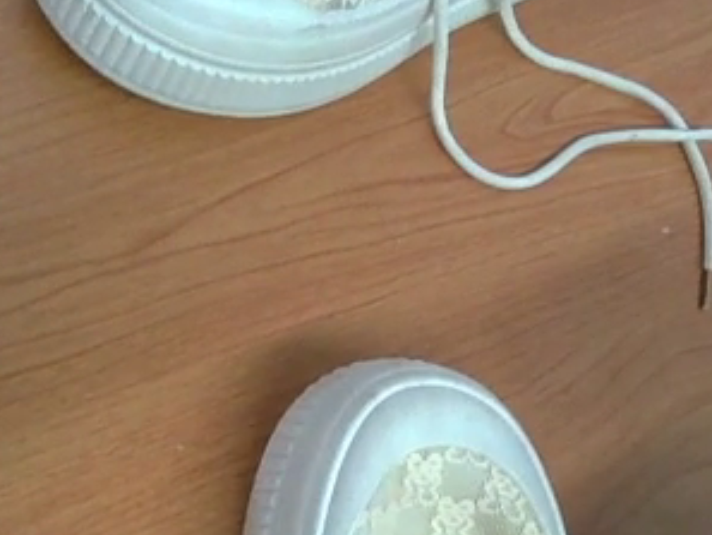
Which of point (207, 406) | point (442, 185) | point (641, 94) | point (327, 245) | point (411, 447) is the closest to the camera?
point (411, 447)

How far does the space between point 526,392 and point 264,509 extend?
122 millimetres

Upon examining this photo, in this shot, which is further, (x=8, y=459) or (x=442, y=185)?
(x=442, y=185)

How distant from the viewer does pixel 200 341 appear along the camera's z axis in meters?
0.297

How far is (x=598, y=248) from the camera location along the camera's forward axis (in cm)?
38.2

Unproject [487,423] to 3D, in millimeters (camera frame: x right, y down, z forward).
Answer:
(38, 45, 267)

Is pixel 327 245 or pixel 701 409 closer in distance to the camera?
pixel 327 245

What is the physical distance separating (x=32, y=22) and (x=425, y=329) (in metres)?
0.171

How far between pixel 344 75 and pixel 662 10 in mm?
203

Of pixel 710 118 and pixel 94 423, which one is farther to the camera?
pixel 710 118

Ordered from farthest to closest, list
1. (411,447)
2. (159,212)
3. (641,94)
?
(641,94) > (159,212) > (411,447)

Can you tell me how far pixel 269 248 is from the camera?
0.321 m

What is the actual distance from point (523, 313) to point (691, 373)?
0.079 meters

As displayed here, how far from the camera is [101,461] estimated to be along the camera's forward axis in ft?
0.883

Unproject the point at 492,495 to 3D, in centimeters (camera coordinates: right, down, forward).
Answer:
(3.8, 6.4, 26.1)

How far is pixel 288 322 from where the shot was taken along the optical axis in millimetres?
312

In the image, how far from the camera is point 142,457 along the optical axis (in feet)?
0.900

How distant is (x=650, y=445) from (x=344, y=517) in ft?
0.525

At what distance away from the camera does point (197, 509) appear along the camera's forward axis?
0.900 ft

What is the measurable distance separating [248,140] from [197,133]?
0.72 inches

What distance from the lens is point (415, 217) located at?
0.352 meters

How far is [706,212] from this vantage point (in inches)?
16.29

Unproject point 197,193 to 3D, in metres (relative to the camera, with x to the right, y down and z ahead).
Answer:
(-0.054, -0.025, 0.319)
